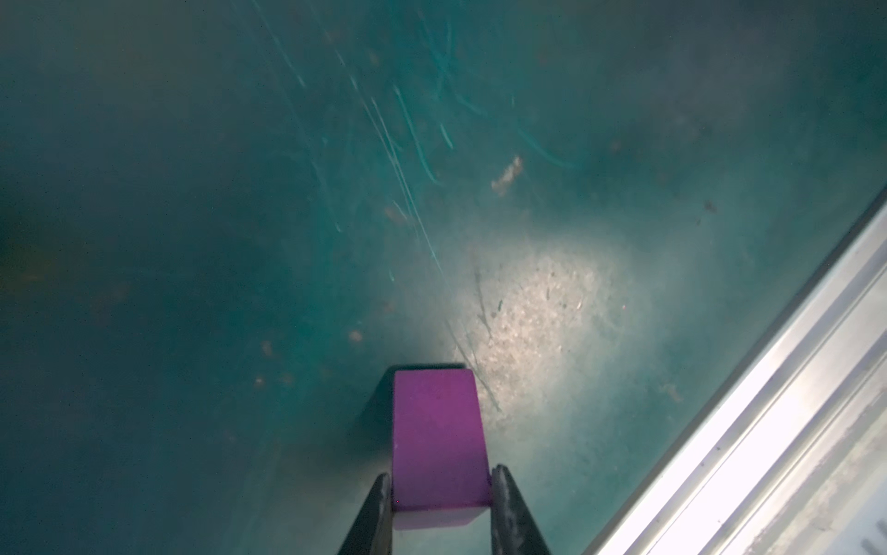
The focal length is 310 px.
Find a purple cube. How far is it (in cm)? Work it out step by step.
Pixel: (439, 461)
Opposite edges: (393, 449), (485, 445)
Span in pixels = sqrt((485 - 393)^2 + (449 - 445)^2) = 92 px
Real span: about 2.9 cm
Distance = focal length * real span / span in pixels = 310 * 2.9 / 92 = 9.8 cm
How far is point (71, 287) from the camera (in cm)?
10.0
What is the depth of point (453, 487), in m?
0.090
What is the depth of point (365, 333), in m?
0.112
